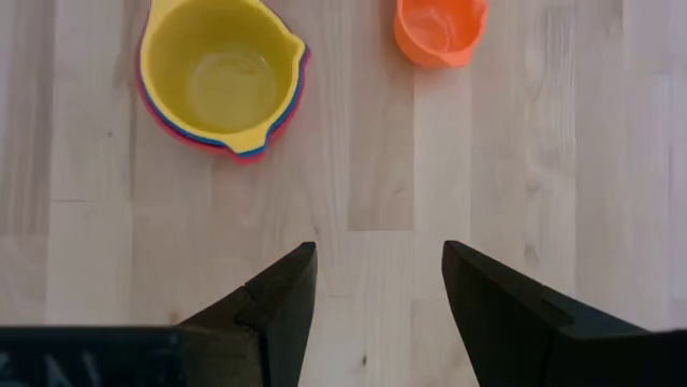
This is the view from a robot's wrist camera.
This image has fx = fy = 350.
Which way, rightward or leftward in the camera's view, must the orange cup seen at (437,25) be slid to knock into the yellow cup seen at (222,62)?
leftward

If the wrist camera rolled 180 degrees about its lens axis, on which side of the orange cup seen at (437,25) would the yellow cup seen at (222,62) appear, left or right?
right

